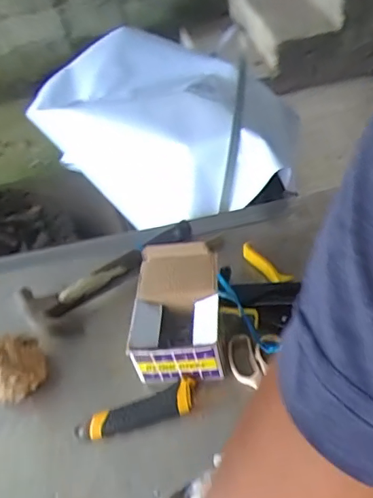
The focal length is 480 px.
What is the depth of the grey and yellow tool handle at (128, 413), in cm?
58.8
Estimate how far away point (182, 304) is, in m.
0.606
